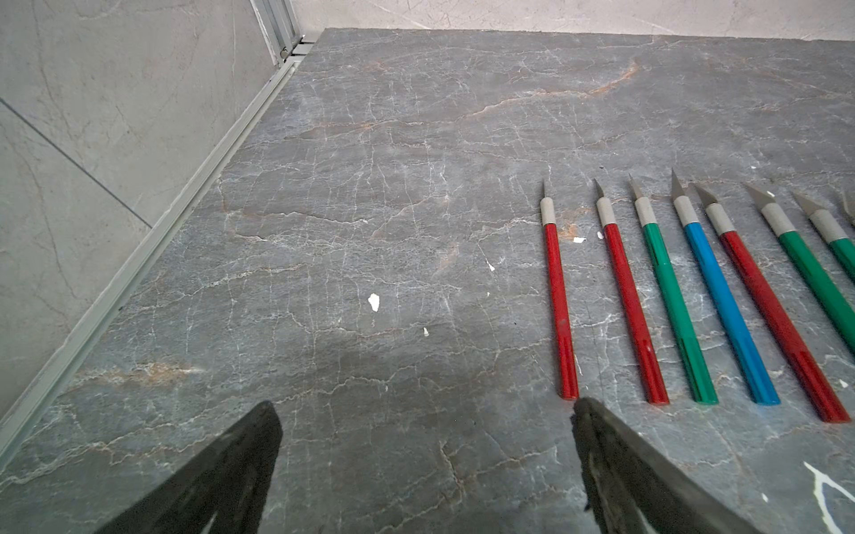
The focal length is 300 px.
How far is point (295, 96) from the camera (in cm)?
28.6
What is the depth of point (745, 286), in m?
0.164
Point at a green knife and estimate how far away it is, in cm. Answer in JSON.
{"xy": [705, 395], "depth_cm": 13.3}
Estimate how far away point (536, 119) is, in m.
0.251
